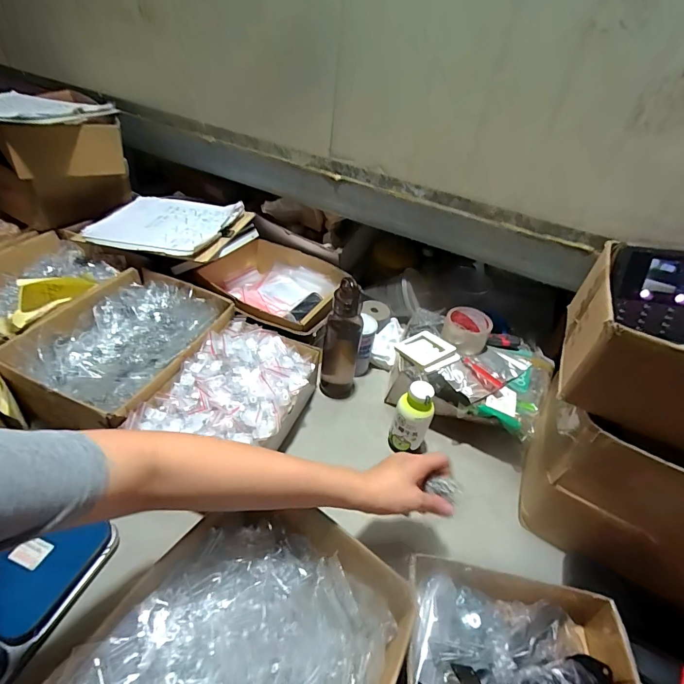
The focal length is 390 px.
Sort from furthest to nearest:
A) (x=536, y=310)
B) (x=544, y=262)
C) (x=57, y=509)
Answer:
1. (x=536, y=310)
2. (x=544, y=262)
3. (x=57, y=509)

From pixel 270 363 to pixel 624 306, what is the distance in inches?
20.93

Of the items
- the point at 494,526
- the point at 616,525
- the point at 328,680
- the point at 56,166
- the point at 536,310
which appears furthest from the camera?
the point at 536,310

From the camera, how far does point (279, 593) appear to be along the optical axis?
436mm

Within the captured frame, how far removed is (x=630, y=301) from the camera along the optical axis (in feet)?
1.797

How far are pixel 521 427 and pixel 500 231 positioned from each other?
338 millimetres

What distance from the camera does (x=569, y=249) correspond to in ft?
2.117

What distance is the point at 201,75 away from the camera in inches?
26.27

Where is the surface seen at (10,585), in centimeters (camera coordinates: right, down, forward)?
(-38.5, 28.3, 45.0)

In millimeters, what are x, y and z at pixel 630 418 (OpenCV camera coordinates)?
(340, 90, 456)

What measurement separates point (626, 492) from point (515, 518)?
17.4 cm

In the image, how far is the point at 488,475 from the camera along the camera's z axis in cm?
65.8

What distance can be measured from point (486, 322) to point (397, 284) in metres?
0.201

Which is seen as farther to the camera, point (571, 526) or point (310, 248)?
point (310, 248)

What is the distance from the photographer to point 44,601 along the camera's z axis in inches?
17.47

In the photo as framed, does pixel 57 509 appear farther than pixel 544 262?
No

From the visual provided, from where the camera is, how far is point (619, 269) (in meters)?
0.547

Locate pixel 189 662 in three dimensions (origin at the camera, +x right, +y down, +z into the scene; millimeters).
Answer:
(-144, 303, 365)

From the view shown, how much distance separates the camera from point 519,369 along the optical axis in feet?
2.411

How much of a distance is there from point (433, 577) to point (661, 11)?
75.6 cm

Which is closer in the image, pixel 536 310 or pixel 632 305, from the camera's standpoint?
pixel 632 305

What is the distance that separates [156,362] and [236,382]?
0.141 m

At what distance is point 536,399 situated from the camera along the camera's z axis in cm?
68.5
